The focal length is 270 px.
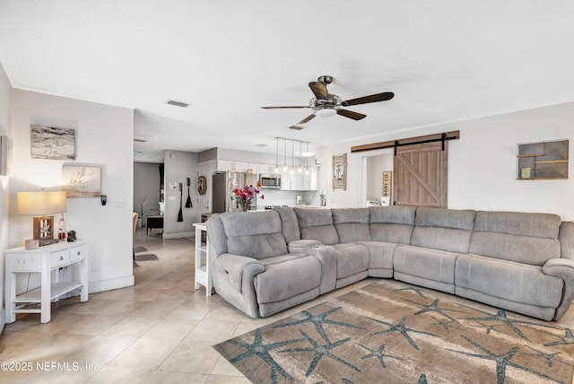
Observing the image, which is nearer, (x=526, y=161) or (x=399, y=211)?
(x=526, y=161)

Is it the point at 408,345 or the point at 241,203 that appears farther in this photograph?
the point at 241,203

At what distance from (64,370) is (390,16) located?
353 centimetres

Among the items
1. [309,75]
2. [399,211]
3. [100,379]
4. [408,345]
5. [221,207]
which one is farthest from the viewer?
[221,207]

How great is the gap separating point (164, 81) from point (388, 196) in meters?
6.69

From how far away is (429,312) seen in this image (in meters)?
3.13

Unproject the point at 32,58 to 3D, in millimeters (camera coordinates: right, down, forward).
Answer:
(-2382, -1248, 2533)

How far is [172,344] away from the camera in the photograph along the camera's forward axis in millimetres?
2396

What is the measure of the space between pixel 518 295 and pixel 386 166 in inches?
219

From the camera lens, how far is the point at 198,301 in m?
3.38

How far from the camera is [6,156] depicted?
2.73m

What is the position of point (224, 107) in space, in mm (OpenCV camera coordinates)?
(-916, -1245, 3973)

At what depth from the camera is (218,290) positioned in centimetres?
343

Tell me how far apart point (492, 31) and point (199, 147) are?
268 inches

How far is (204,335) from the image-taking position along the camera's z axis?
8.45 ft

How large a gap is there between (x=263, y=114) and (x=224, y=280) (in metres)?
2.56

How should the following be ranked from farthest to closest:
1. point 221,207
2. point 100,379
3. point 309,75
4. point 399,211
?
point 221,207 > point 399,211 > point 309,75 > point 100,379

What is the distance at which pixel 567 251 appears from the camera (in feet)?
10.9

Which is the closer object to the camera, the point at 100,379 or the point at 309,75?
the point at 100,379

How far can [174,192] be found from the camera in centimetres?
809

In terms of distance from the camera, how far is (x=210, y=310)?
312cm

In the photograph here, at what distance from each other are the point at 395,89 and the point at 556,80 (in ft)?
5.53

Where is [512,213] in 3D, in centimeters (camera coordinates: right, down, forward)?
(318, 30, 381)
